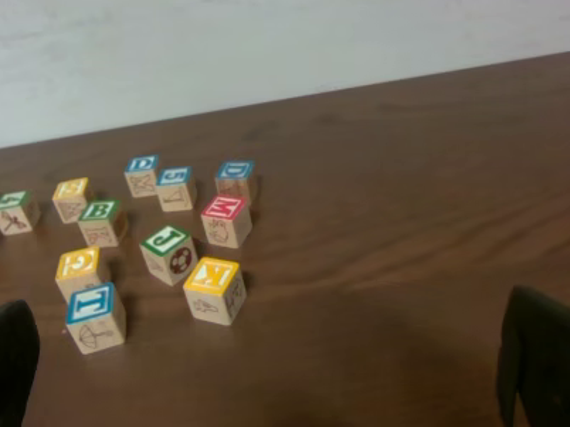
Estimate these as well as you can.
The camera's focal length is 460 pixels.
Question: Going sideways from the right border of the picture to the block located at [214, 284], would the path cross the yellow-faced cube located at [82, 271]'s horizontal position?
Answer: no

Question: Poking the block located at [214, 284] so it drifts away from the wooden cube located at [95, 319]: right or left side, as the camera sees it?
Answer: left

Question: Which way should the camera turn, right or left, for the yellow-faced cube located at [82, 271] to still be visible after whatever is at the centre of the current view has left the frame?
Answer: left

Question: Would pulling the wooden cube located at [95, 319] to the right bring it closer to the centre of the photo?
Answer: yes

